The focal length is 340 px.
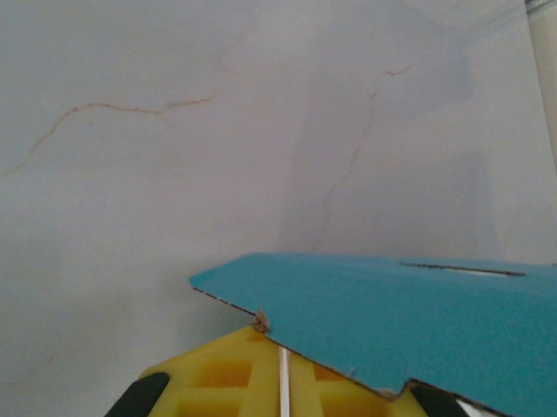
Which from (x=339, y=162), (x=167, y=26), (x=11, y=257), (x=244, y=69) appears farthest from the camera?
(x=339, y=162)

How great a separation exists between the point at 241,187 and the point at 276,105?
0.207 ft

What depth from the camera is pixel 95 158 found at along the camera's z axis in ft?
0.506

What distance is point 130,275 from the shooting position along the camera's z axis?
0.512 ft

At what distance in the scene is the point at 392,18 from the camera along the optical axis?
0.324 m

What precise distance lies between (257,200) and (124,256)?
80 mm

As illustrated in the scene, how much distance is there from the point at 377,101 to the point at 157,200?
207 millimetres

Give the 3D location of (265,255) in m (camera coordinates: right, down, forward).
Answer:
(-0.007, 0.025, 0.182)

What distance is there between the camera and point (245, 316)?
18.8 centimetres

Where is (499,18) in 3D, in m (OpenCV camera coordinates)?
(0.329, -0.282, 0.504)

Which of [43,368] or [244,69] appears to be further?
[244,69]

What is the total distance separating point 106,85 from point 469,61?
426mm

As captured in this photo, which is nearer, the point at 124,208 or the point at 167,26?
the point at 124,208

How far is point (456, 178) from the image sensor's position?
13.95 inches

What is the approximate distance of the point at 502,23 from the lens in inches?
20.07

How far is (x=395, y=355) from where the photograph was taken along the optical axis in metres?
0.066

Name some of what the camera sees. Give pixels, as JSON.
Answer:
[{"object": "paper box", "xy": [409, 321]}]

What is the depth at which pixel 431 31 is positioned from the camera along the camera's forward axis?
36.7 cm
